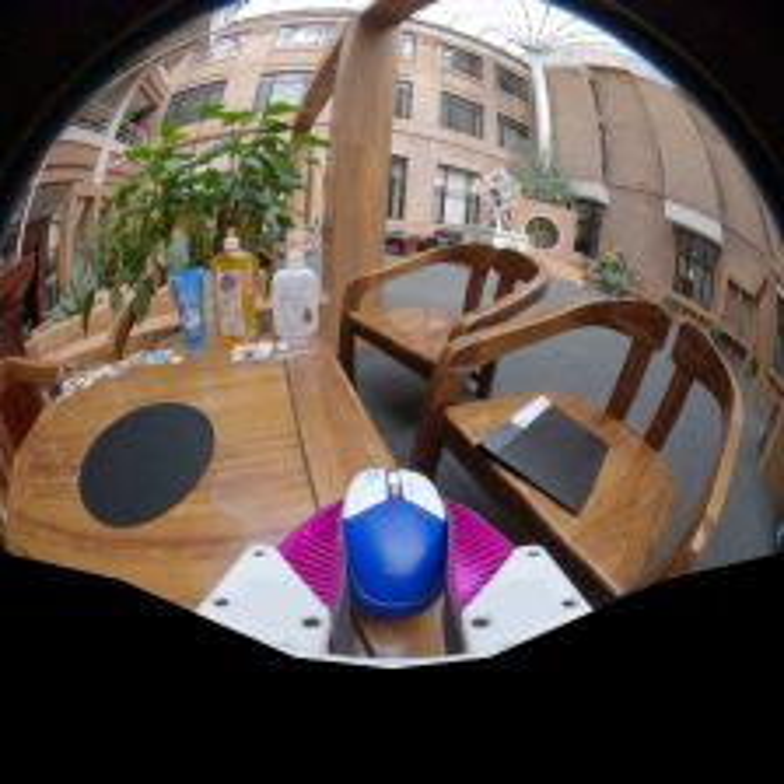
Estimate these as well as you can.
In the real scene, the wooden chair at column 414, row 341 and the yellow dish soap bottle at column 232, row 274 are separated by 67.1 cm, point to point.
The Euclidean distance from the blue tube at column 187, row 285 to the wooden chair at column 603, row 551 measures 84.2 cm.
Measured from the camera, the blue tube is 43.3 cm away.
